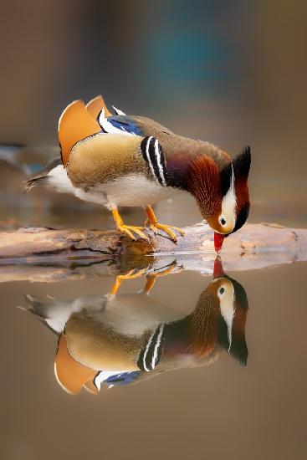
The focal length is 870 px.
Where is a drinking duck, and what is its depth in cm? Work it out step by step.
Pixel: (145, 170)
Endpoints: (58, 141), (248, 200)
Apparent span = sqrt((248 - 58)^2 + (200 - 141)^2) = 199 px
Actual span ≈ 31.0 cm
Distance from the camera = focal length * actual span / apparent span = 870 * 31.0 / 199 = 135.5 cm
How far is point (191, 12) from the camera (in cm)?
169.8
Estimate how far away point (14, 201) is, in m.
1.741
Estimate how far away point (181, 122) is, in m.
1.752
